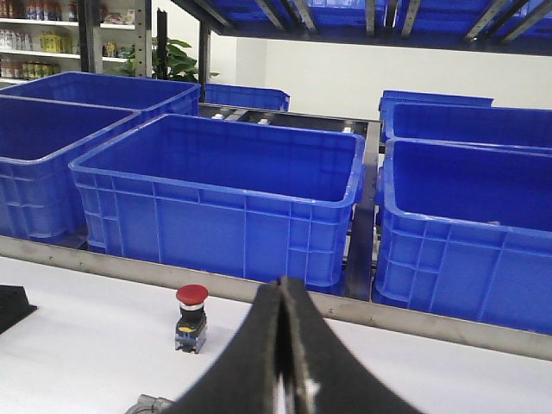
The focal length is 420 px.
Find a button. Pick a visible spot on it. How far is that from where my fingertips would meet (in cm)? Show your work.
Where the fingertips would meet: at (284, 313), depth ≈ 11.7 cm
Button: at (191, 317), depth ≈ 51.7 cm
Ahead = object depth - fingertip depth = 51.7 - 11.7 = 40.0 cm
Right of the fingertips ≈ -10.2 cm
Down from the fingertips ≈ 11.4 cm
Total distance = sqrt(ahead^2 + right^2 + down^2) = sqrt(40.0^2 + (-10.2)^2 + 11.4^2) = 42.8 cm
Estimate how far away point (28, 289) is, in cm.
64.0
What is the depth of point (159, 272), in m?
0.668
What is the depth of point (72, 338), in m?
0.540
